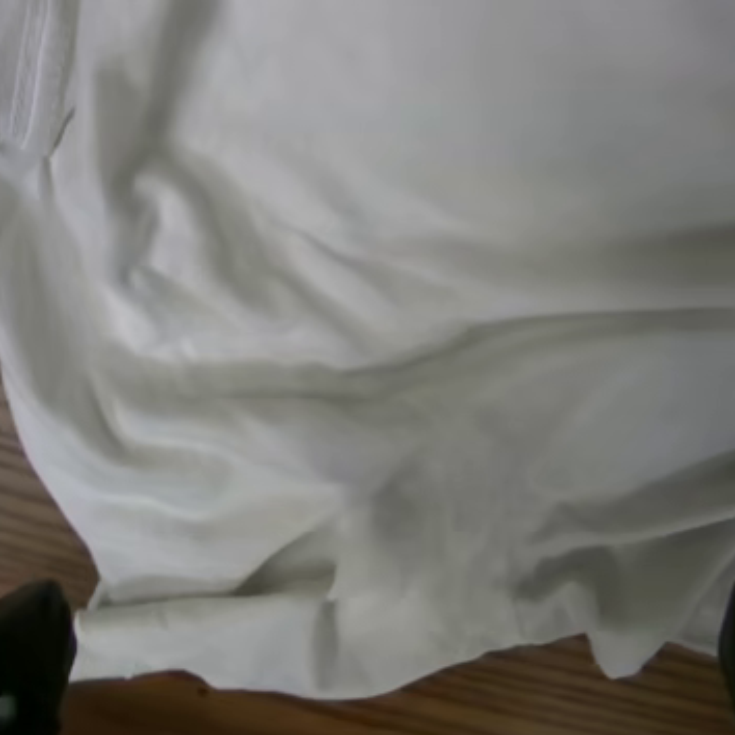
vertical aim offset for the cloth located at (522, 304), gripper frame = Up 0.012 m
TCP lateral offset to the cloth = Right 0.031 m
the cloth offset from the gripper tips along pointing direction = 0.093 m
